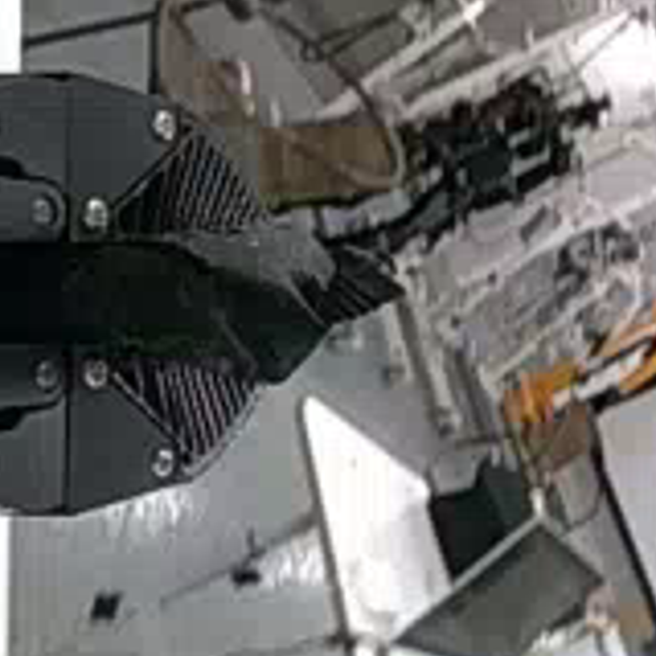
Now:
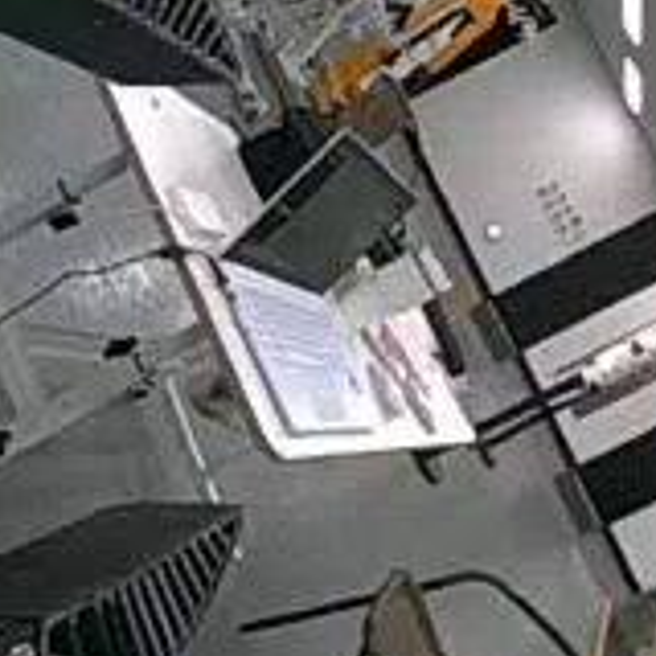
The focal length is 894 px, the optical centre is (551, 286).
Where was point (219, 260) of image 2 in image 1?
[390, 647]
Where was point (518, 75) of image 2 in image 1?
out of view
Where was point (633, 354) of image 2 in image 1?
out of view
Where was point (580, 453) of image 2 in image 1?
out of view
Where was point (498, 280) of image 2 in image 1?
out of view
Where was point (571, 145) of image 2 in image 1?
out of view
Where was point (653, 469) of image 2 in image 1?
out of view
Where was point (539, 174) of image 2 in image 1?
out of view
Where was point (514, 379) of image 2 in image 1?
out of view
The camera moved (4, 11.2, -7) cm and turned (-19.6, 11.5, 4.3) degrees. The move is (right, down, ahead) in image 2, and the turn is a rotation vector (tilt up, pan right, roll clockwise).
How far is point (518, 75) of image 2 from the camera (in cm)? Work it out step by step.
Match in image 1: out of view, so can't triangulate
Depth ≈ 888.2 cm
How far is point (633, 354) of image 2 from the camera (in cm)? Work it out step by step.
Match in image 1: out of view, so can't triangulate
Depth ≈ 951.2 cm
